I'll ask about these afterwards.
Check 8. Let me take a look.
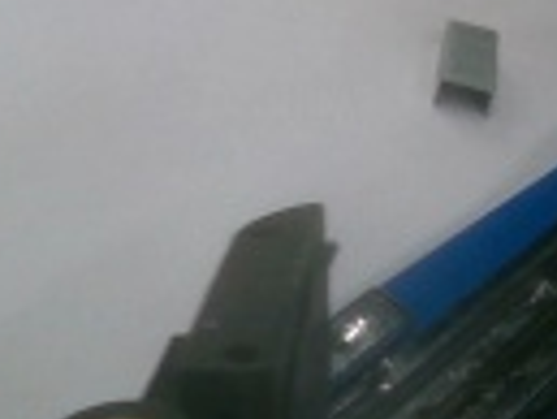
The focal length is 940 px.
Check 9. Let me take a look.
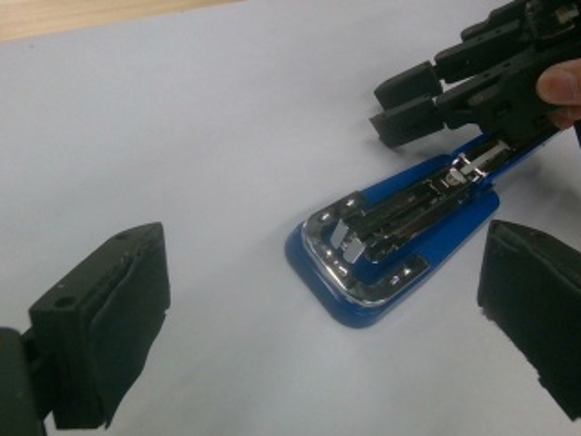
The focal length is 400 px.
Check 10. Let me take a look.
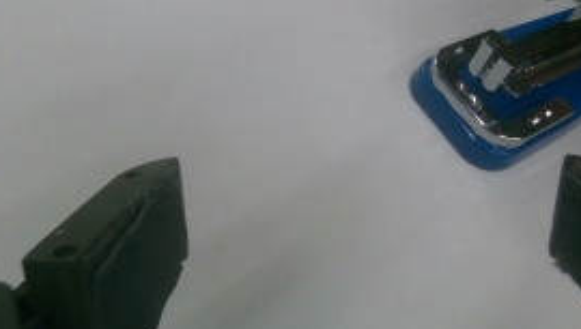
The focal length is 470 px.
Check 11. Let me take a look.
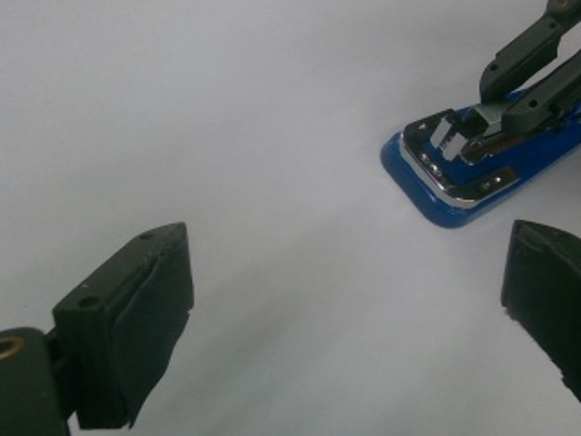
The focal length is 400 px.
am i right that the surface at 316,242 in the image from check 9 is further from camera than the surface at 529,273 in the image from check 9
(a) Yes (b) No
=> (a) Yes
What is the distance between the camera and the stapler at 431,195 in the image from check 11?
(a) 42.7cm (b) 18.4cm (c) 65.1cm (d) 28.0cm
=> (b) 18.4cm
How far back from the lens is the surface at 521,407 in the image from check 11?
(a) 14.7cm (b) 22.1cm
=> (a) 14.7cm
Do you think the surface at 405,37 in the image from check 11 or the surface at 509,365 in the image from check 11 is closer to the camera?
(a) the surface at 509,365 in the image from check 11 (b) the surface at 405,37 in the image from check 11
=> (a) the surface at 509,365 in the image from check 11
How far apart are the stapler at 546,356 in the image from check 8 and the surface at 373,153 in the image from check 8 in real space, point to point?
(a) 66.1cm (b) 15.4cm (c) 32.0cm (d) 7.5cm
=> (d) 7.5cm
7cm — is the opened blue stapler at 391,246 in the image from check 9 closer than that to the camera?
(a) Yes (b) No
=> (b) No
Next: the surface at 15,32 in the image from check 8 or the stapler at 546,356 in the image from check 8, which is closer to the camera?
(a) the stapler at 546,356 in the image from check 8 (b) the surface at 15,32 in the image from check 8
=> (a) the stapler at 546,356 in the image from check 8
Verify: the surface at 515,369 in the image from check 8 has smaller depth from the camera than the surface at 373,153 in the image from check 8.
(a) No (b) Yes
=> (b) Yes
